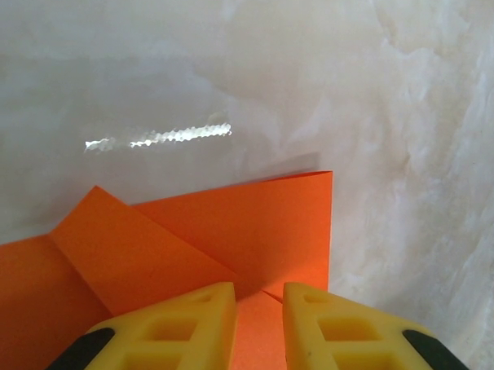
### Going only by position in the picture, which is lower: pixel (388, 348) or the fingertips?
pixel (388, 348)

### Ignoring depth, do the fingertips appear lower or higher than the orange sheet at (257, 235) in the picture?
lower

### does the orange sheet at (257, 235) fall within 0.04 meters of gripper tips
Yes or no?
yes

